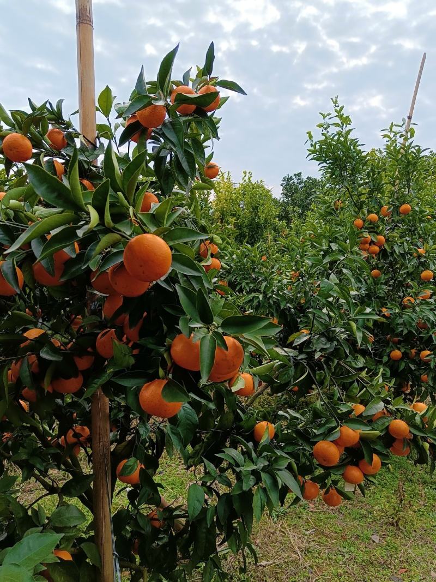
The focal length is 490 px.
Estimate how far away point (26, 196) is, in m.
0.831
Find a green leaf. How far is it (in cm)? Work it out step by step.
Location: (42, 228)
Edges: (5, 252), (74, 214)
Apparent span = √((74 − 5)² + (252 − 214)²) = 79 px
Actual span ≈ 10.1 cm
Distance from the camera = focal length × actual span ÷ apparent span = 490 × 10.1 ÷ 79 = 62.6 cm
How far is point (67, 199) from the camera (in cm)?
66.0
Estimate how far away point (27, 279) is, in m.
0.810
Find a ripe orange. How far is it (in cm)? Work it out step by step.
Location: (147, 258)
Edges: (128, 242), (166, 273)
Apparent span = √((166 − 128)² + (273 − 242)²) = 49 px
Actual span ≈ 6.3 cm
Distance from the camera = focal length × actual span ÷ apparent span = 490 × 6.3 ÷ 49 = 63.0 cm
